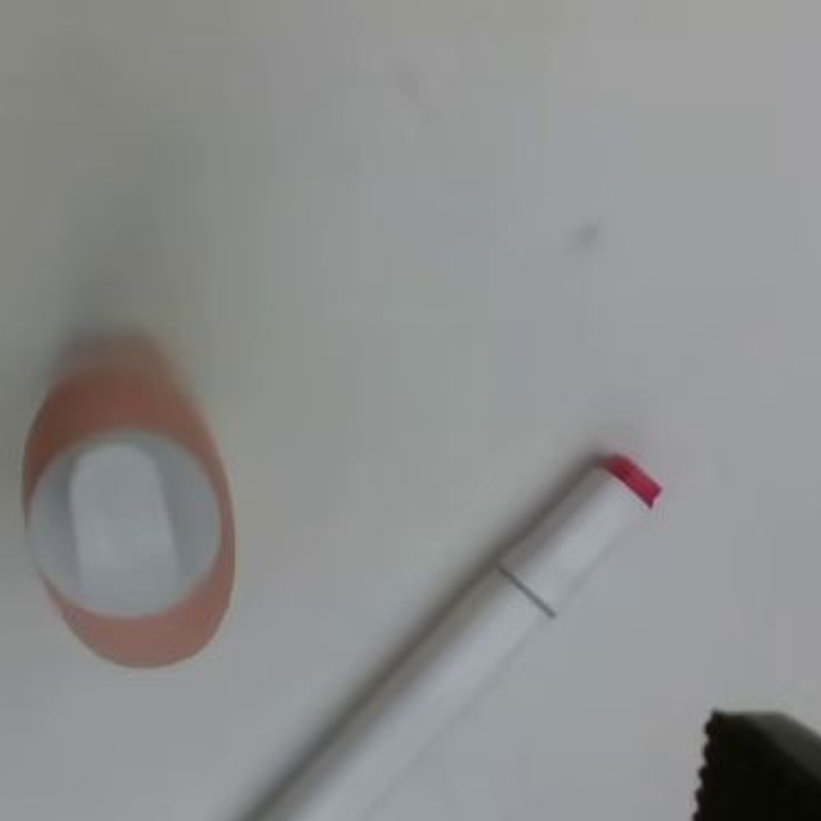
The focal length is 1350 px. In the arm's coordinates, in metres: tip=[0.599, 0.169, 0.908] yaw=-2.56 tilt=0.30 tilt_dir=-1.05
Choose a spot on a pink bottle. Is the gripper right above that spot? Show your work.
Pink bottle: pixel (130, 502)
Spot straight below the gripper: (215, 498)
Offset right in the image ≈ -0.012 m
Offset up in the image ≈ 0.016 m
Image right, in the arm's axes = (cos(yaw), sin(yaw)) = (cos(-2.56), sin(-2.56)) = (-0.836, -0.549)
Image up, in the arm's axes = (-sin(yaw), cos(yaw)) = (0.549, -0.836)
Move = offset right × image right + offset up × image up = -0.012 × (-0.836, -0.549) + 0.016 × (0.549, -0.836) = (0.019, -0.007) m
New position = tip + move = (0.599, 0.169) + (0.019, -0.007) = (0.618, 0.162) m
Distance to move = √(0.019² + (-0.007)²) = 0.02025 m
Lined up (within 0.02 m)? 0.02025 ≥ 0.02, so no
